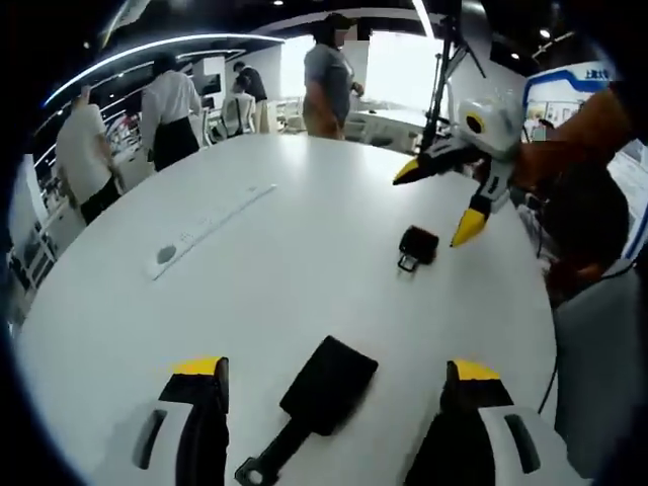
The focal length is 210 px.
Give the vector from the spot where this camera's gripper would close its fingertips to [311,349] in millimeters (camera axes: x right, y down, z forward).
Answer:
(-25, 28, 74)

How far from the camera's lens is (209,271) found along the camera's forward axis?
0.813 ft

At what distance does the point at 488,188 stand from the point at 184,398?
307mm

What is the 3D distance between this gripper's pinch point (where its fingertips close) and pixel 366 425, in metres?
0.09

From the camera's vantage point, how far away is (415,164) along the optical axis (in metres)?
0.26

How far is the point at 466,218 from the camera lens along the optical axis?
0.683 ft

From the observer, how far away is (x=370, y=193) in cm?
42.3

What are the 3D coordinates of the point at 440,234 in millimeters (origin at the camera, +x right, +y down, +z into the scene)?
(186, -43, 339)

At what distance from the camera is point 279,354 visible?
0.18 meters

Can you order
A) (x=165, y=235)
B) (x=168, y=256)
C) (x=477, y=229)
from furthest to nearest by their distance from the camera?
(x=165, y=235) > (x=168, y=256) > (x=477, y=229)

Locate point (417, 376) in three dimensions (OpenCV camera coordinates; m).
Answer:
(0.080, 0.112, 0.173)

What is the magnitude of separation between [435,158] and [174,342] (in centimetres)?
38.5

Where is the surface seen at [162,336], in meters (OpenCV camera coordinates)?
(-0.193, 0.088, 0.173)

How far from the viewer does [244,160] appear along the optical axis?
564mm

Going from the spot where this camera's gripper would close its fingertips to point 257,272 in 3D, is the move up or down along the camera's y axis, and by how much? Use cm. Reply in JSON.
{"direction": "up", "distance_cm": 4.1}

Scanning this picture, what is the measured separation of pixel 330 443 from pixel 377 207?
36.6 cm

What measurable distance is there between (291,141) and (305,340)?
2.569ft

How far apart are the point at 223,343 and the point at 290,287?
100 millimetres

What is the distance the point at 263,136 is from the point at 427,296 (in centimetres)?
94.8

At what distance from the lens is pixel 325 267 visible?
10.54 inches

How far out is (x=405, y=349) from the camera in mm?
193

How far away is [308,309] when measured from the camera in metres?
0.22

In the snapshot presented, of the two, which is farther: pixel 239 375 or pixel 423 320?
pixel 423 320

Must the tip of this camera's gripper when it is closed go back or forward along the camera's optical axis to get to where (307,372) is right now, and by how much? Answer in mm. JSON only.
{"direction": "forward", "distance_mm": 32}

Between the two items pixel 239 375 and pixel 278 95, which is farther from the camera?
pixel 278 95

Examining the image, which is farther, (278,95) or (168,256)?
(278,95)

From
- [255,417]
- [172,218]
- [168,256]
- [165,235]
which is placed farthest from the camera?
[172,218]
